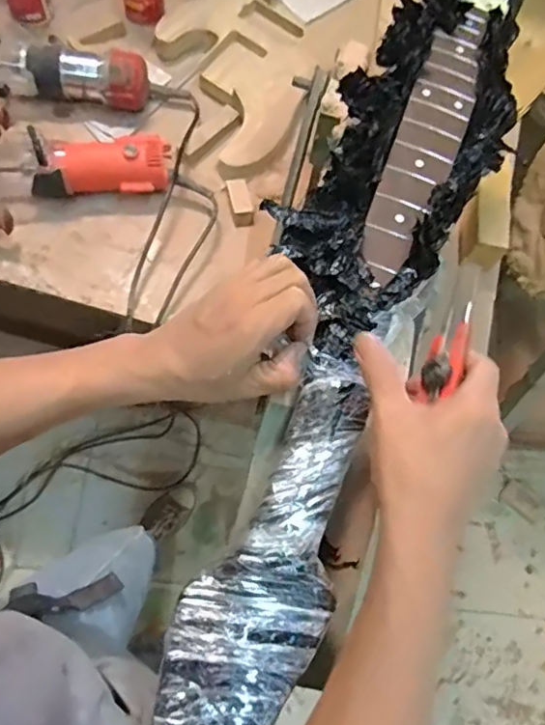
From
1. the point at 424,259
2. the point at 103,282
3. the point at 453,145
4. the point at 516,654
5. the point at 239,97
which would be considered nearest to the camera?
the point at 424,259

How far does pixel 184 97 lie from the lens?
91.9 centimetres

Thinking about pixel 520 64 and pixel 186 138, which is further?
pixel 520 64

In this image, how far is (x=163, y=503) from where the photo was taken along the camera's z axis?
1391 millimetres

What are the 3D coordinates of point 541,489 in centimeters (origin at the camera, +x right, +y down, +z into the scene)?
(69.9, 33.2, 145.6)

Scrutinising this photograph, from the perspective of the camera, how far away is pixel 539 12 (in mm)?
1025

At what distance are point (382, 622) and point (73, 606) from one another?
1.347ft

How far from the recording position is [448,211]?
0.497 metres

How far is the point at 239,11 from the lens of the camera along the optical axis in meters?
0.950

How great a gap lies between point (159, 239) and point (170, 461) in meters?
0.725

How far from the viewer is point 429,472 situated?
0.339m

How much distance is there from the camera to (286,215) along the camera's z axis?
1.571 feet

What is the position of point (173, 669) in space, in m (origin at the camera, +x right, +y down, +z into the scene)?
(-0.063, 0.196, 0.360)

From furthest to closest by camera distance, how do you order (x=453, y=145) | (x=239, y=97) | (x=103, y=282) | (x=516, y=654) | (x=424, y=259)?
1. (x=516, y=654)
2. (x=239, y=97)
3. (x=103, y=282)
4. (x=453, y=145)
5. (x=424, y=259)

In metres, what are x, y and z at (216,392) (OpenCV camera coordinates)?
(-0.040, 0.022, 0.412)

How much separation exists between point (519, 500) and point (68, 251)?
1.227 metres

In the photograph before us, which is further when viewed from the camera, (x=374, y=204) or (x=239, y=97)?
(x=239, y=97)

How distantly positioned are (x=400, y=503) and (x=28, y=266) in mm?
650

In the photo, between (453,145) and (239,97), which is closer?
(453,145)

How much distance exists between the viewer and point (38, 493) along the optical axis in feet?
4.490

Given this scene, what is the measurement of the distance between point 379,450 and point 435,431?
0.036 metres

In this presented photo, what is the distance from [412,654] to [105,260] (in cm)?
66.9

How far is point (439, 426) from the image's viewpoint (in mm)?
350
